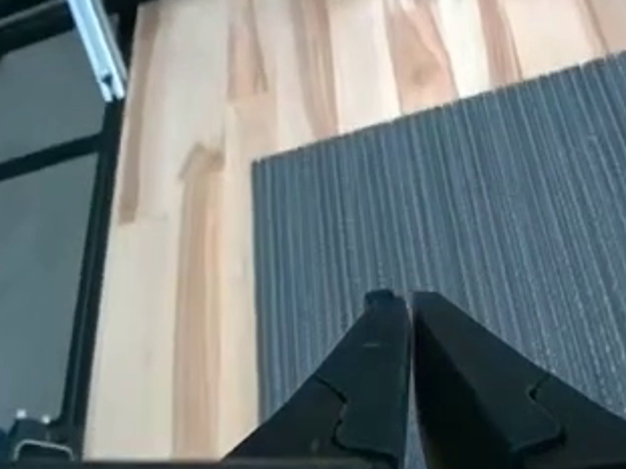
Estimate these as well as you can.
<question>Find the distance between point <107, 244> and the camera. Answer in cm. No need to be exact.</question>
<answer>50</answer>
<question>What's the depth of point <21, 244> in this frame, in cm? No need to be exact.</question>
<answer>177</answer>
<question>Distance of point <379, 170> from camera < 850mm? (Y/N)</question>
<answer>Y.</answer>
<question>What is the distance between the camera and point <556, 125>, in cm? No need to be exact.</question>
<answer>40</answer>
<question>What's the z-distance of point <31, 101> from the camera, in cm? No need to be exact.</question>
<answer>204</answer>
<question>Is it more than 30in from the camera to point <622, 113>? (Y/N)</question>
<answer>N.</answer>
